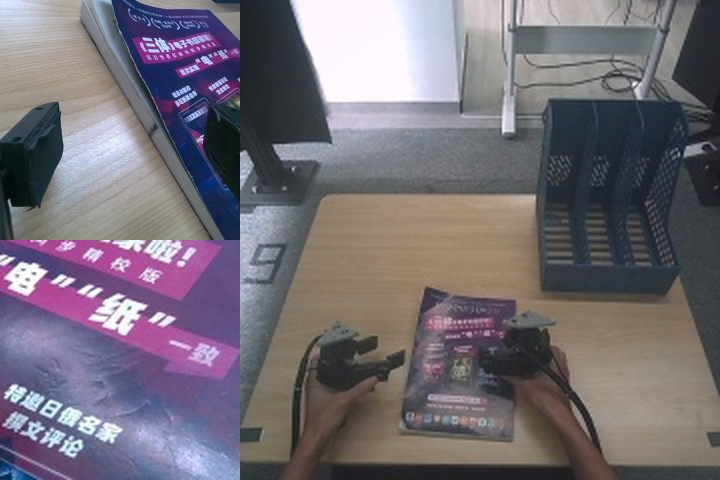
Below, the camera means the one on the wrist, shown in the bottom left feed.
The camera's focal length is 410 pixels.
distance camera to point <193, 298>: 11.5 cm
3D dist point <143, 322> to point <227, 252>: 3.4 cm
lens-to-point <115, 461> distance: 9.5 cm
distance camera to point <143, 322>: 11.2 cm
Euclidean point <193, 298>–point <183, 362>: 2.1 cm
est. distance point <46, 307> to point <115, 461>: 4.9 cm
